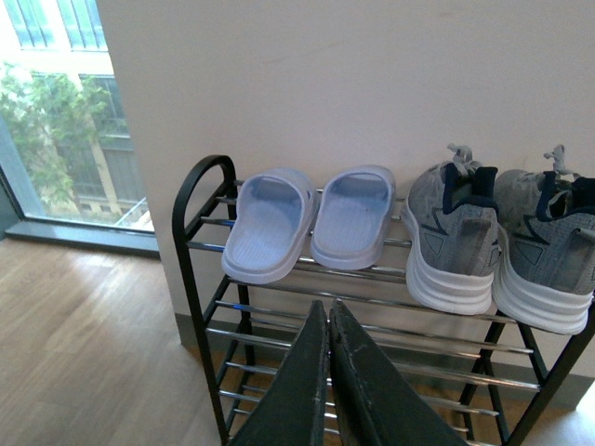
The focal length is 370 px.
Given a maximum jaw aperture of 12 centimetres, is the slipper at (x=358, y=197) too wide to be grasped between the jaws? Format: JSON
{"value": false}
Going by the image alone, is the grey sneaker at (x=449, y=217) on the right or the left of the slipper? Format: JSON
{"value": "right"}
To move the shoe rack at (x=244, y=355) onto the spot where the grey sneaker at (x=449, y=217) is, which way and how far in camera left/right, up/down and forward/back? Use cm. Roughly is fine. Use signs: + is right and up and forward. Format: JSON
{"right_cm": 26, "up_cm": 30, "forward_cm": -51}
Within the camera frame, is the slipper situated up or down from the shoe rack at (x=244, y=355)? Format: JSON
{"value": "up"}
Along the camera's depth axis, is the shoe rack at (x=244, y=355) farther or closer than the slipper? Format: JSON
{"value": "farther"}
